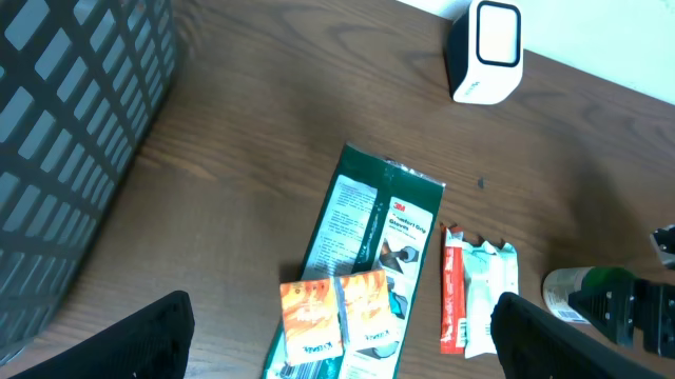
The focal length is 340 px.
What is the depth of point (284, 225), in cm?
38.8
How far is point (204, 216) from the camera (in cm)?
36.9
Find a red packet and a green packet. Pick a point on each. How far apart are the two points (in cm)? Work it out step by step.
Red packet: pixel (454, 327), depth ≈ 39.6 cm
Green packet: pixel (371, 235), depth ≈ 40.2 cm
Offset across the image ≈ 14.3 cm
Depth offset = 40.2 - 39.6 = 0.6 cm
Total distance = sqrt(offset across the image^2 + depth offset^2) = sqrt(14.3^2 + 0.6^2) = 14.3 cm
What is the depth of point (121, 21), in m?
0.230
